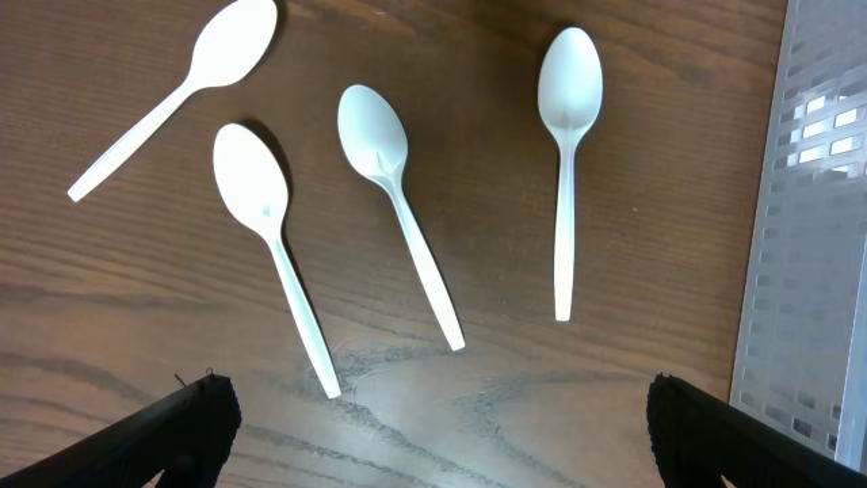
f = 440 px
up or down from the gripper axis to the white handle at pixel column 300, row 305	down
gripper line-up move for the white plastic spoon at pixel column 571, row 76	3.0 inches right, 1.9 inches up
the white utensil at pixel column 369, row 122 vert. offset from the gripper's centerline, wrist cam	0.9 inches up
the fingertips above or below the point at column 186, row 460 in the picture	above
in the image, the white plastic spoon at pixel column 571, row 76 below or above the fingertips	above
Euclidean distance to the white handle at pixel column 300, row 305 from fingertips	7.3 inches
